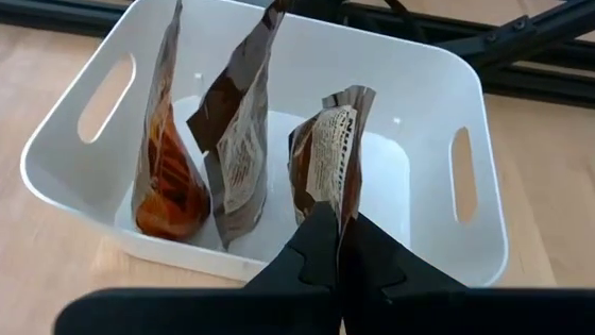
[request] What's the depth to the point at (159, 18)? Tell me briefly.
[reply] Around 19.4 cm.
[request] What's the depth to the point at (563, 93)? Tell me briefly.
[reply] Around 29.6 cm.
[request] What's the depth to the point at (506, 168)? Tell me briefly.
[reply] Around 26.0 cm.
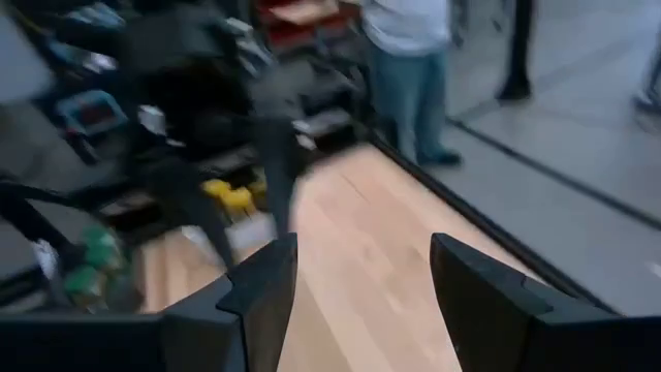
[request] What's the depth to the point at (97, 133)? Tell me briefly.
[reply] Around 241.2 cm.
[request] What's the depth to the point at (229, 197)? Tell me briefly.
[reply] Around 61.5 cm.
[request] What's the depth to the point at (488, 292)? Tell me briefly.
[reply] Around 7.3 cm.
